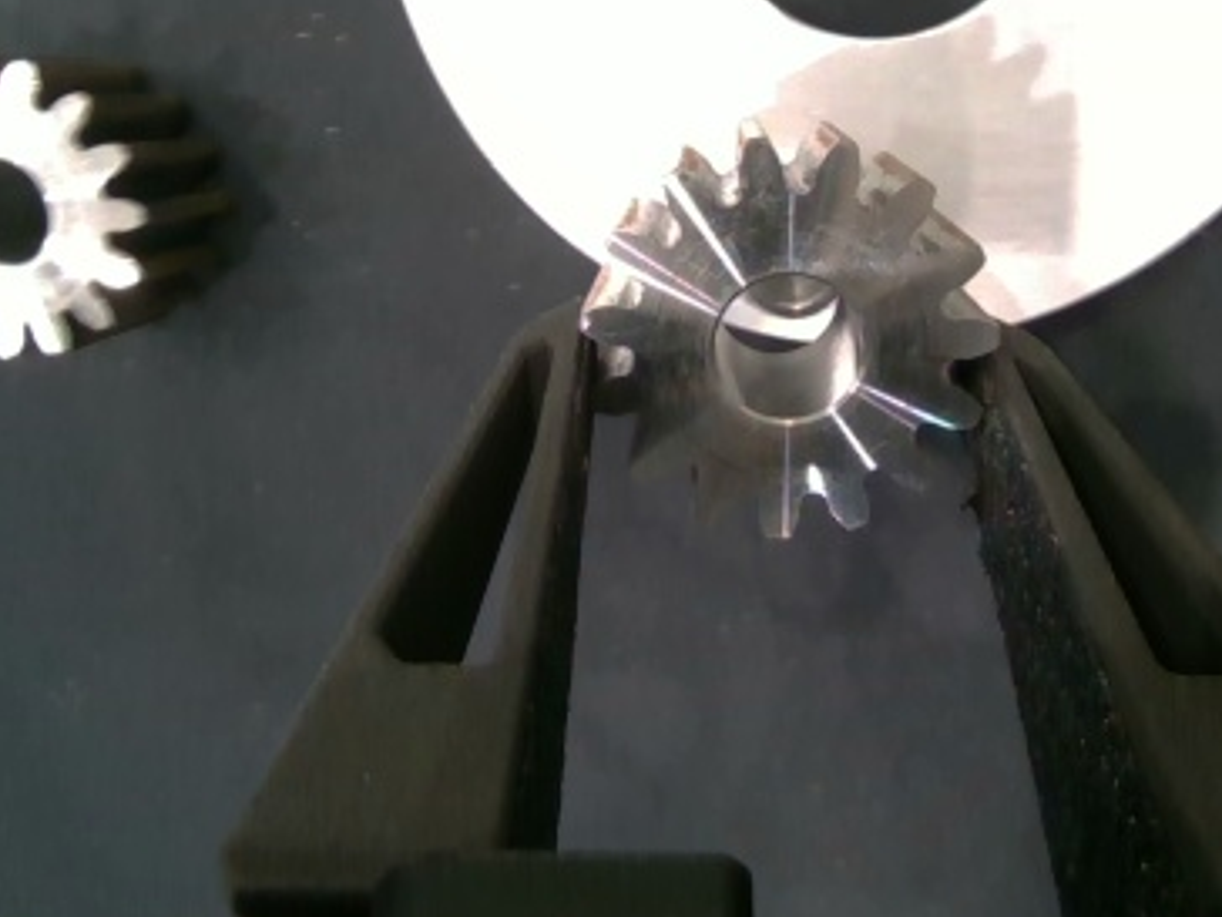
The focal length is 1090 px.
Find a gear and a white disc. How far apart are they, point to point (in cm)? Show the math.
Gear: at (777, 314), depth ≈ 11.3 cm
White disc: at (1092, 109), depth ≈ 15.5 cm
Difference in the image plane ≈ 5.8 cm
Depth difference = 15.5 - 11.3 = 4.2 cm
Straight-line distance = sqrt(difference in the image plane^2 + depth difference^2) = sqrt(5.8^2 + 4.2^2) = 7.2 cm
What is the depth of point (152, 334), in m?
0.181
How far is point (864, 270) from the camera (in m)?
0.111
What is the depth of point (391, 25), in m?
0.165
